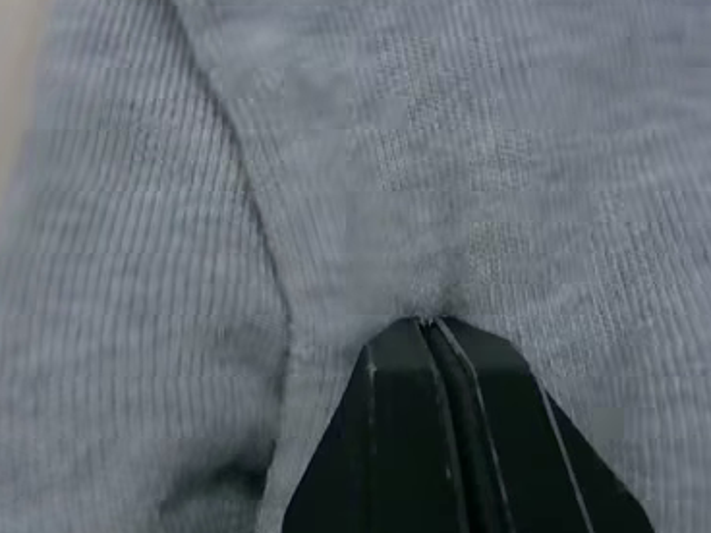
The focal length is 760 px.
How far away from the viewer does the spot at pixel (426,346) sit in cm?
8
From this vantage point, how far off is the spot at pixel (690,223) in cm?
9
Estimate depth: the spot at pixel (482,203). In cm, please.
9
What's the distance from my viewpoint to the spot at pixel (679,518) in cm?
8
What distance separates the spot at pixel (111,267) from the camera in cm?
8
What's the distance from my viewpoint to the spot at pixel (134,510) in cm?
7
